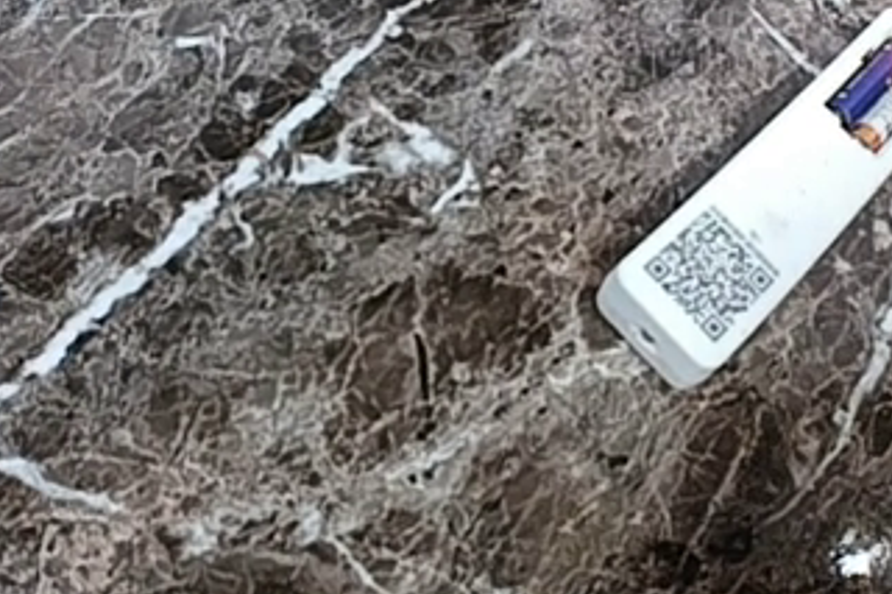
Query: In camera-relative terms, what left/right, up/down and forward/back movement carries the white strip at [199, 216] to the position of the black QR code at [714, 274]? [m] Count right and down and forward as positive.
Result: 0.129, 0.014, -0.016
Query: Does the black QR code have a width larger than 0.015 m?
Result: yes
